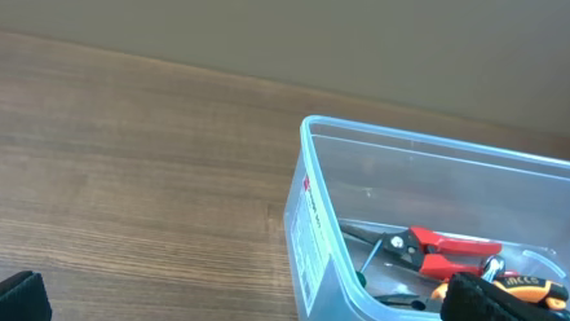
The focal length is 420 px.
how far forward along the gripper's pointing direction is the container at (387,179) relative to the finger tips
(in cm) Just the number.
24.7
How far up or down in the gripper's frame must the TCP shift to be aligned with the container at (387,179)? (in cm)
11.8 down
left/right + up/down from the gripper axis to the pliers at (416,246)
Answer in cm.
14.6 right, 16.8 down
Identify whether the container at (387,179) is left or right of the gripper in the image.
right
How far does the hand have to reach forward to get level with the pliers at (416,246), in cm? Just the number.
21.7
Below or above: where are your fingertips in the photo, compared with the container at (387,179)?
below
